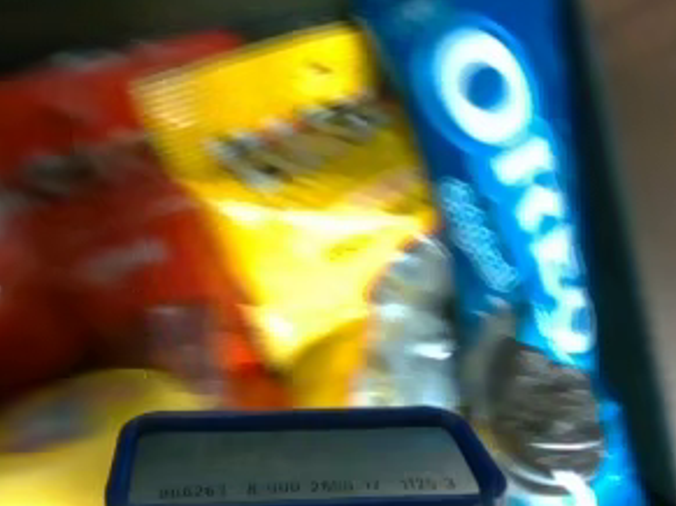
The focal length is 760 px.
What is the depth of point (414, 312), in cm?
21.4
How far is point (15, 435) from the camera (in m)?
0.152
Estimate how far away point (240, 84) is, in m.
0.198
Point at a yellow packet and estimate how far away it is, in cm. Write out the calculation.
Location: (279, 138)
Edges: (239, 52), (369, 299)
Apparent size = √((369 - 239)² + (299 - 52)²) = 279 px
Real size ≈ 7.5 cm
Distance = focal length × real size / apparent size = 760 × 7.5 / 279 = 20.4 cm
